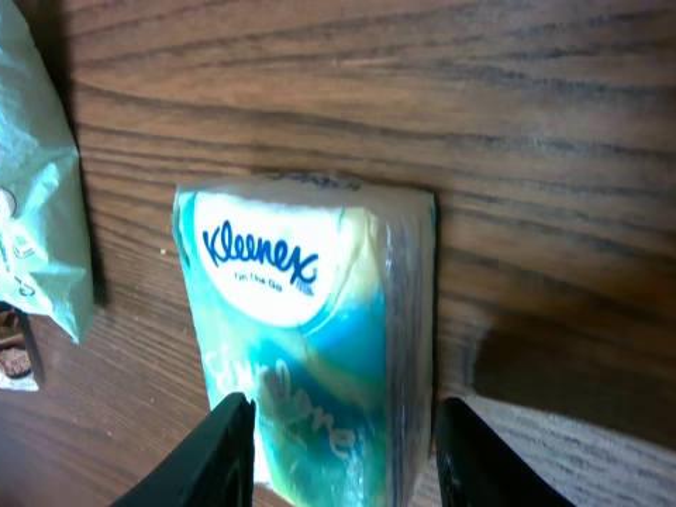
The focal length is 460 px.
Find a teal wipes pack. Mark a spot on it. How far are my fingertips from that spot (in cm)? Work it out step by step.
Where the fingertips would meet: pixel (358, 419), depth: about 9.5 cm
Teal wipes pack: pixel (304, 245), depth: about 8.0 cm
Forward = object depth - fingertip depth = 8.0 - 9.5 = -1.5 cm
Right of the fingertips: about -0.9 cm
Down from the fingertips: about -3.6 cm
Distance = sqrt(forward^2 + right^2 + down^2) = sqrt((-1.5)^2 + (-0.9)^2 + (-3.6)^2) = 4.0 cm
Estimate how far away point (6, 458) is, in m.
0.325
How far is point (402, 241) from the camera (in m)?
0.082
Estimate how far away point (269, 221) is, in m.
0.083
